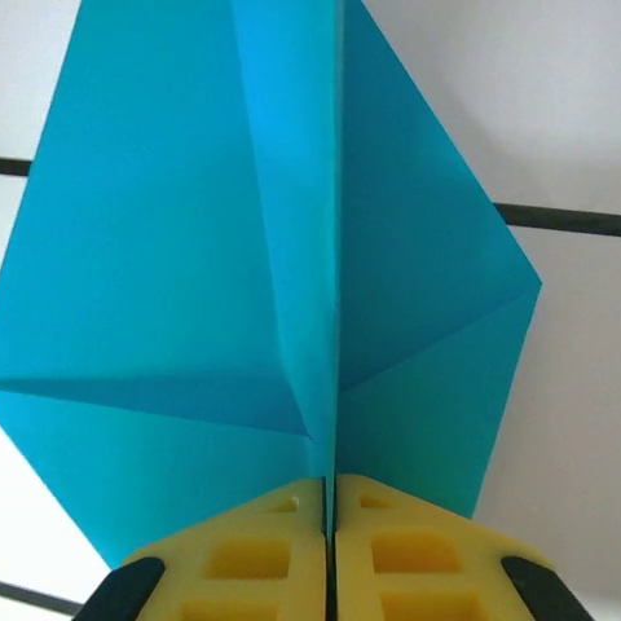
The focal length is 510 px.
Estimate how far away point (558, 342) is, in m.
0.096
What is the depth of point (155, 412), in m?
0.094
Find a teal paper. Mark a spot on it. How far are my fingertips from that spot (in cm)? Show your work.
Where the fingertips would meet: pixel (330, 504), depth: about 9.3 cm
Teal paper: pixel (263, 287), depth: about 9.4 cm
Forward = object depth - fingertip depth = 9.4 - 9.3 = 0.1 cm
Right of the fingertips: about -1.2 cm
Down from the fingertips: about -4.0 cm
Straight-line distance = sqrt(forward^2 + right^2 + down^2) = sqrt(0.1^2 + (-1.2)^2 + (-4.0)^2) = 4.2 cm
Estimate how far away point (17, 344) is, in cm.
9.8
